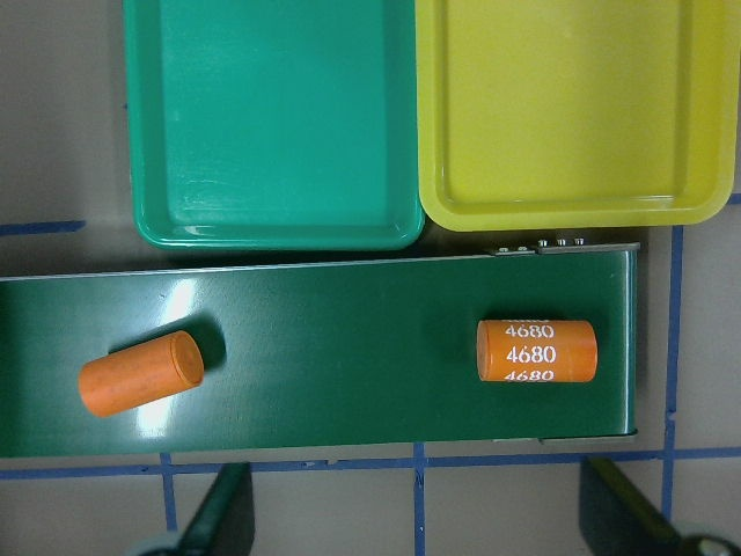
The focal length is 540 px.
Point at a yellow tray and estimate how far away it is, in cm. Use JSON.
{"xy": [572, 112], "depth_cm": 47.4}
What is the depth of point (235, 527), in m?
0.129
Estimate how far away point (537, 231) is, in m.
0.484
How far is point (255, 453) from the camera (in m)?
0.518
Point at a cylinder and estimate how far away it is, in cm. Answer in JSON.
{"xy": [160, 367], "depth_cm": 41.1}
